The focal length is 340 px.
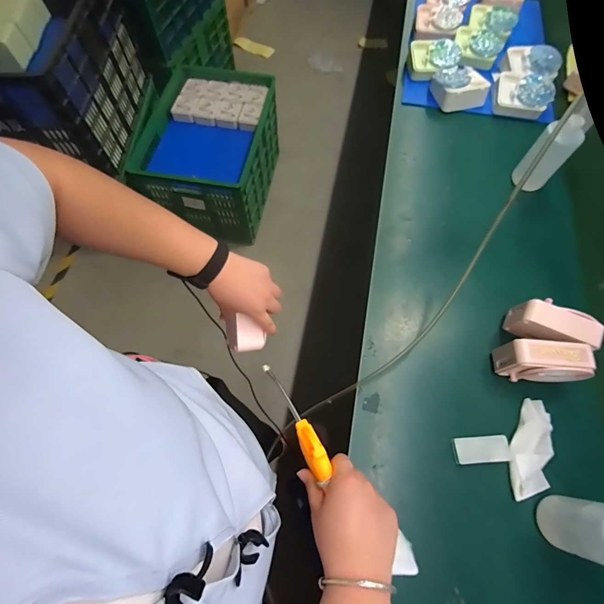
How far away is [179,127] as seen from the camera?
142.2 cm

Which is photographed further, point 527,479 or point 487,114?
point 487,114

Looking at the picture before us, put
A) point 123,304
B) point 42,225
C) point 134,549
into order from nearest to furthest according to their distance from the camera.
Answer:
point 134,549, point 42,225, point 123,304

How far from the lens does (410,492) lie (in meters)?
0.561

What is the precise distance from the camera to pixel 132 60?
129.2 centimetres

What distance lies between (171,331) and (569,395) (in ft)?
5.508

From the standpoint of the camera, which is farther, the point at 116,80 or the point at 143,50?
the point at 143,50

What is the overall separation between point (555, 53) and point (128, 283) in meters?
1.843

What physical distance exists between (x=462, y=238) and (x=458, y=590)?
0.632 metres

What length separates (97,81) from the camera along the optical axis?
1.086 meters

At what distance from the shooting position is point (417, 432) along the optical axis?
1.950 feet

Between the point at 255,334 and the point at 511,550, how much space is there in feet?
1.730

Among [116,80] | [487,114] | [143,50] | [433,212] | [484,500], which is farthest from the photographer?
[143,50]

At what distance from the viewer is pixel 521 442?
574 millimetres

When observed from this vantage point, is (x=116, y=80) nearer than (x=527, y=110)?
No

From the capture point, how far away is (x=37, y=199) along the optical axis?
30.5 cm

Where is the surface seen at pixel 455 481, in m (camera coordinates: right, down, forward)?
(0.257, 0.299, 0.560)

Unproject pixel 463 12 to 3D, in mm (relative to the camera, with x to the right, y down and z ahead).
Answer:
(469, -842, 975)

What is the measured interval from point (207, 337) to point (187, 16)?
148.3cm

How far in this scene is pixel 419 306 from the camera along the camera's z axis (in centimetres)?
67.8

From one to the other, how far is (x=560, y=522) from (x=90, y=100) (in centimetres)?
153.7

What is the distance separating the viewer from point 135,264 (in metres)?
1.670

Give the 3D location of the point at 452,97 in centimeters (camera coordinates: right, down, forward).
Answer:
(38.8, -52.8, 86.7)
